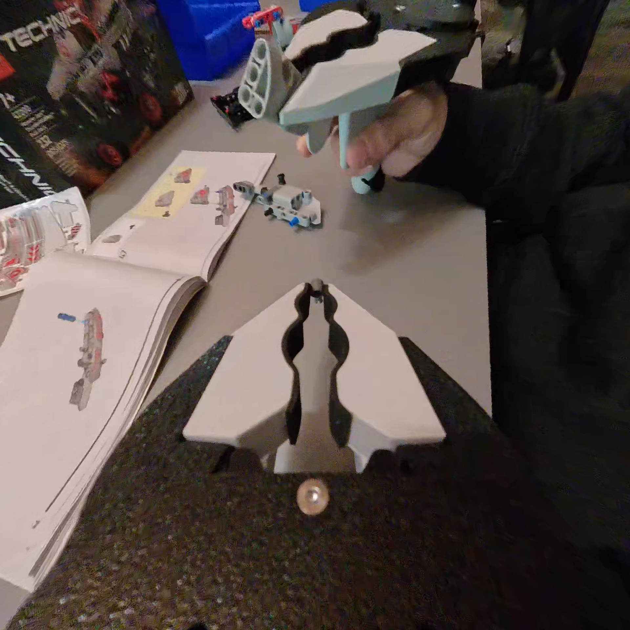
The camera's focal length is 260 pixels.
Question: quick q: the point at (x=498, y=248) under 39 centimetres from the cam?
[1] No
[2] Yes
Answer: [2]

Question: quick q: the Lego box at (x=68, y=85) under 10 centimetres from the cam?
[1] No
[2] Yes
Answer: [1]

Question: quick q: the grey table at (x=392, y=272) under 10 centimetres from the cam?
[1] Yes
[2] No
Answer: [2]

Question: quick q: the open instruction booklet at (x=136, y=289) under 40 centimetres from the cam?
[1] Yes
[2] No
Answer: [1]

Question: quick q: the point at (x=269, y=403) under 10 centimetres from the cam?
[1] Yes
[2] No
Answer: [1]

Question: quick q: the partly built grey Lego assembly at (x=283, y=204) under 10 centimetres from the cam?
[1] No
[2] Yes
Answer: [1]

